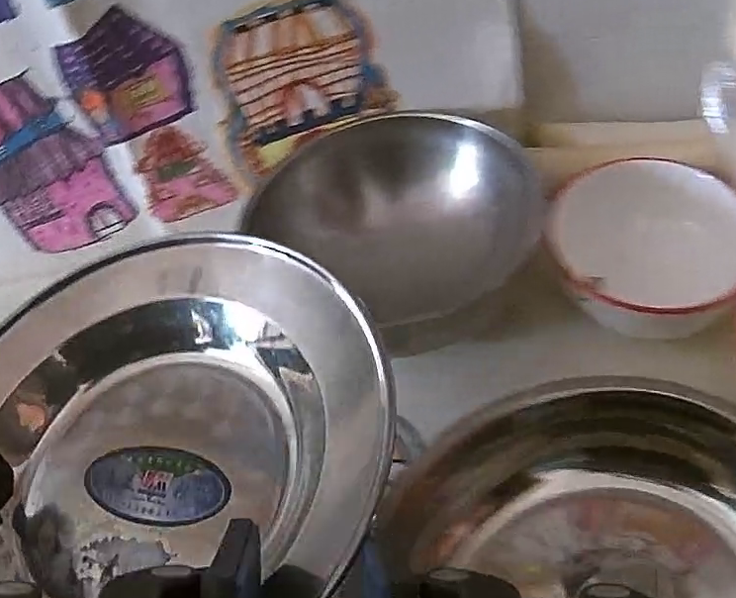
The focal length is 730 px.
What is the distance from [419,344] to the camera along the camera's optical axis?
0.26 meters

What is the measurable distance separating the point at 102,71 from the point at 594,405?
24.8 cm

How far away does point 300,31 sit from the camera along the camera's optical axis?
0.996ft

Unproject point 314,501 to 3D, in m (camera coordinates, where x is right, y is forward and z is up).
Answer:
(-0.012, 0.160, -0.045)

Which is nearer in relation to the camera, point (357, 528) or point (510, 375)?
point (357, 528)

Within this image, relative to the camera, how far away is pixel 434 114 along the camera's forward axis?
0.32m

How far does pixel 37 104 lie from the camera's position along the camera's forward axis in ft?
1.05

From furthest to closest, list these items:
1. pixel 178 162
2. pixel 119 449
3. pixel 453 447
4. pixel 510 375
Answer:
pixel 178 162 > pixel 510 375 > pixel 453 447 > pixel 119 449

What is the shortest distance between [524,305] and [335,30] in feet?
0.46

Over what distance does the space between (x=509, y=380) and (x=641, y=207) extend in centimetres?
9.4

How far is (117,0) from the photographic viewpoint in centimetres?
28.6

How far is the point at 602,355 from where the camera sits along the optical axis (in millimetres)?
281

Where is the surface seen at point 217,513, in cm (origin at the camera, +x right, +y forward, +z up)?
(-3.7, 17.5, -5.3)

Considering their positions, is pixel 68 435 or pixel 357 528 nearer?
pixel 357 528

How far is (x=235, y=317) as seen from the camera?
0.653 ft

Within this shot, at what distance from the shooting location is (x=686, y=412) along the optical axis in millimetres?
222

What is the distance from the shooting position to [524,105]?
0.33 meters

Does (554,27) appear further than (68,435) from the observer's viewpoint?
Yes

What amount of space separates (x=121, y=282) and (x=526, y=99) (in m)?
0.21

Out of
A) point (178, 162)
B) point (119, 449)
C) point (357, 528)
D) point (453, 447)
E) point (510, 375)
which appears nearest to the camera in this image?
point (357, 528)

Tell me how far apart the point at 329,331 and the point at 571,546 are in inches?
4.44

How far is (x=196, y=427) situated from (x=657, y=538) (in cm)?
14.9

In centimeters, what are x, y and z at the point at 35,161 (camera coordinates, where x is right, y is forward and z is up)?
(-16.8, 34.6, 7.3)
